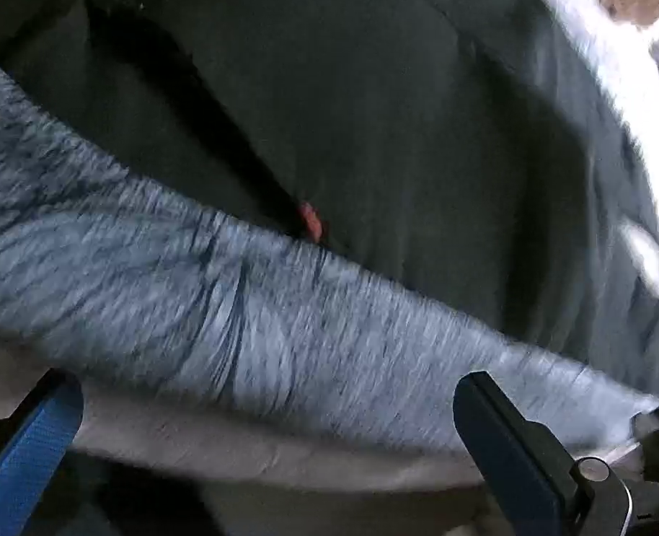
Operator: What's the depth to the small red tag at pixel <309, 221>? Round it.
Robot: 13cm
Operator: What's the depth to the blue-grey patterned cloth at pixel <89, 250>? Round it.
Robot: 9cm
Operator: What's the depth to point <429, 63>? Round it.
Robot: 17cm
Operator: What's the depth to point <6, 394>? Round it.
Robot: 9cm
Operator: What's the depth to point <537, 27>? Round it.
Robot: 29cm
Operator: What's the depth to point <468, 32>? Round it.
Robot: 21cm
